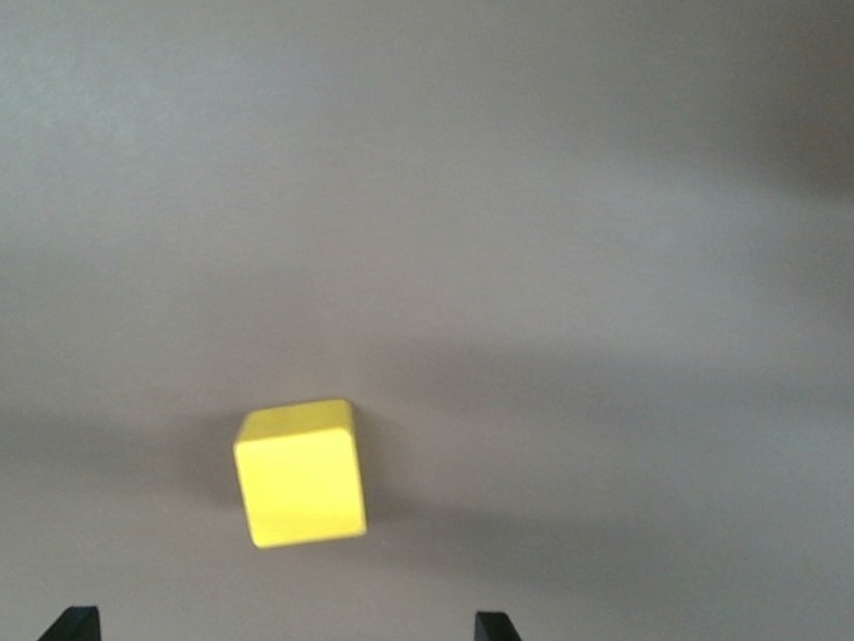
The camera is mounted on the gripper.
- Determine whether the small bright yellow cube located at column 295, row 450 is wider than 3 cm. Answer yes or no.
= yes
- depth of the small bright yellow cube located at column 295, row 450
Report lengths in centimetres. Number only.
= 26.6
